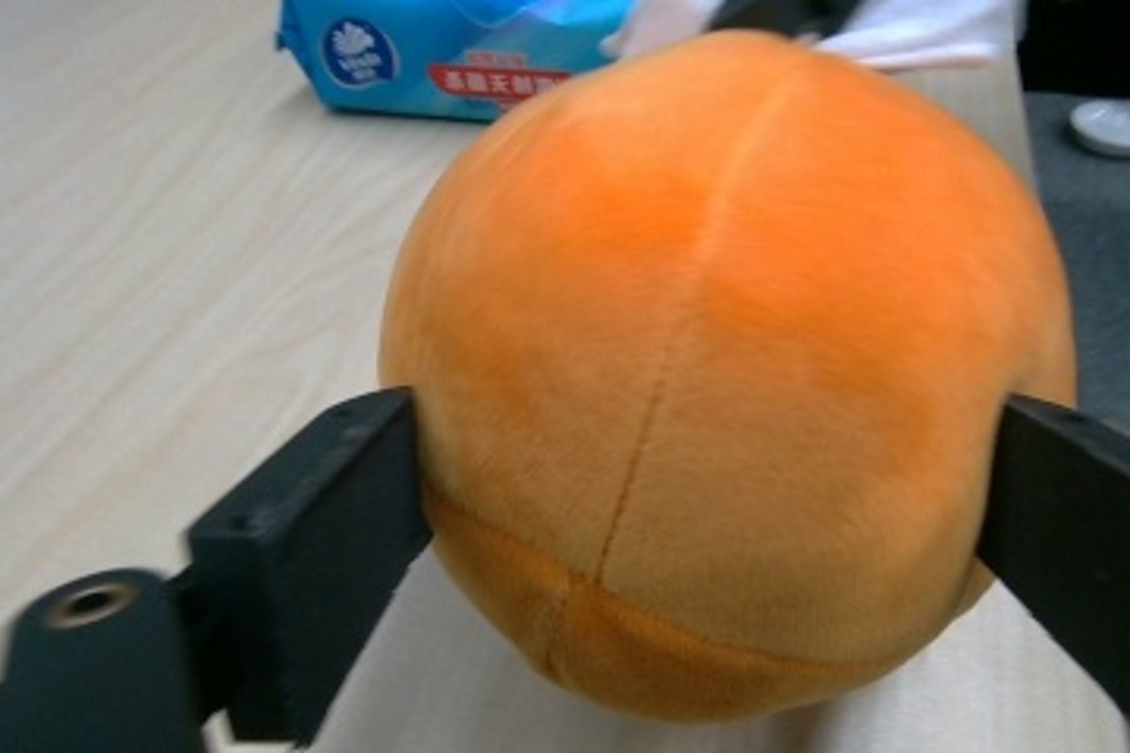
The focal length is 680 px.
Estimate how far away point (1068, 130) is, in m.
1.426
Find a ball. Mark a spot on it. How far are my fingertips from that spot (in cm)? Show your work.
Where the fingertips would meet: at (692, 422), depth ≈ 11.4 cm
Ball: at (723, 343), depth ≈ 6.9 cm
Forward = object depth − fingertip depth = 6.9 − 11.4 = -4.5 cm
Right of the fingertips ≈ -0.1 cm
Down from the fingertips ≈ -1.1 cm
Total distance = √(forward² + right² + down²) = √((-4.5)² + (-0.1)² + (-1.1)²) = 4.6 cm
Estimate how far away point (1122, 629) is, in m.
0.066
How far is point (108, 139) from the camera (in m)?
0.308
